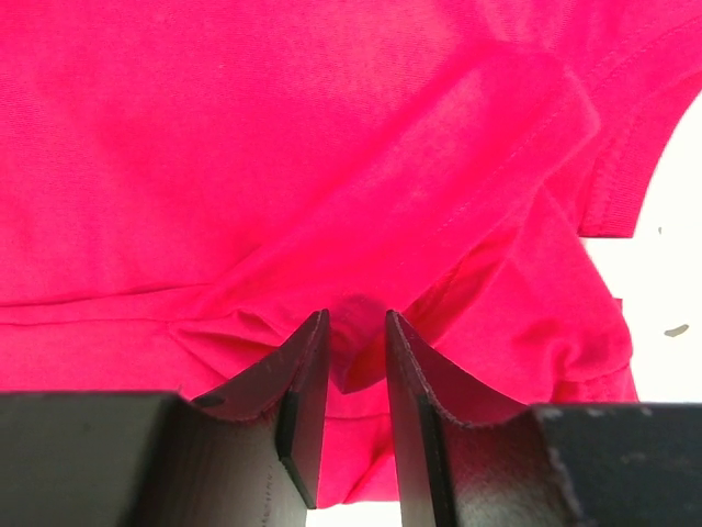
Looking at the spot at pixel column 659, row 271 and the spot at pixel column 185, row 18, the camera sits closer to the spot at pixel column 185, row 18.
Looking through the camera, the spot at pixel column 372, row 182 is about 16.6 cm away.
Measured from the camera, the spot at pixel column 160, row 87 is 15.2 cm away.
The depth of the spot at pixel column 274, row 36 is 15.5 cm.
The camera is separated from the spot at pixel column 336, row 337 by 16.6 cm.
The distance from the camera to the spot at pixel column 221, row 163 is 16.2 cm.
